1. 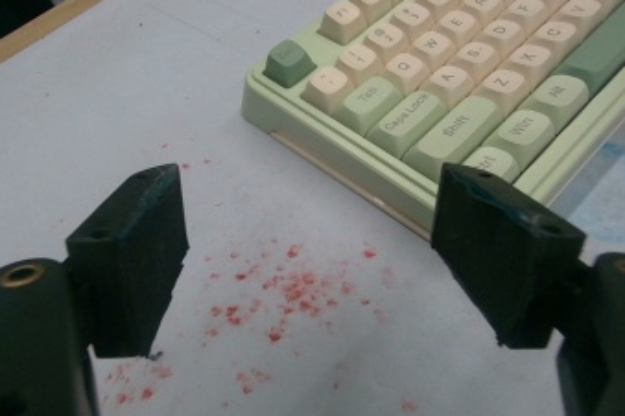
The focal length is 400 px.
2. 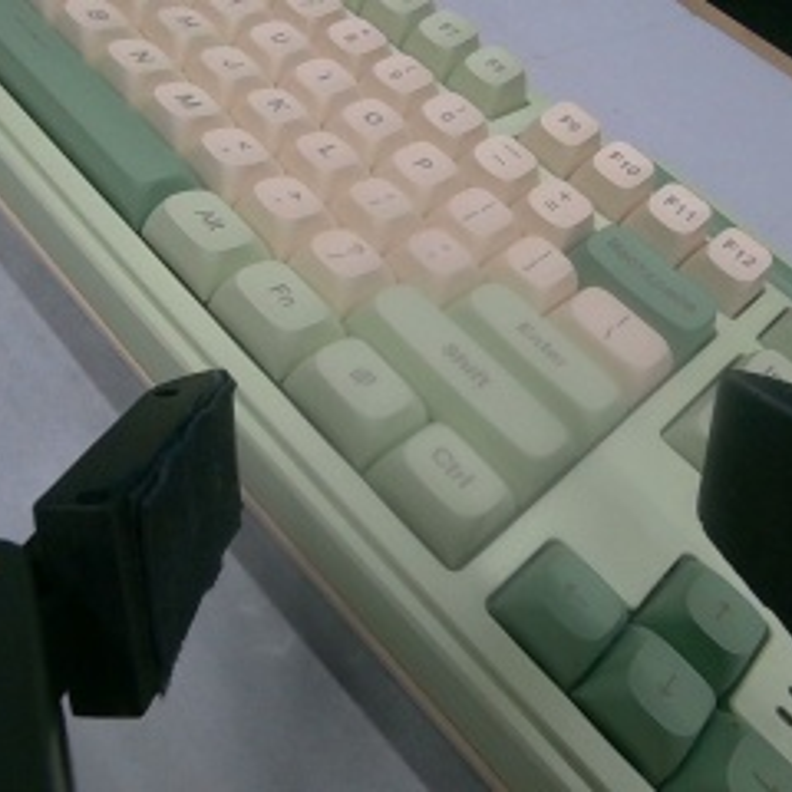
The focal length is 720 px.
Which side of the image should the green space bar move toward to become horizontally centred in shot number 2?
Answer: Right.
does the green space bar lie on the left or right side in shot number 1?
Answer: Right.
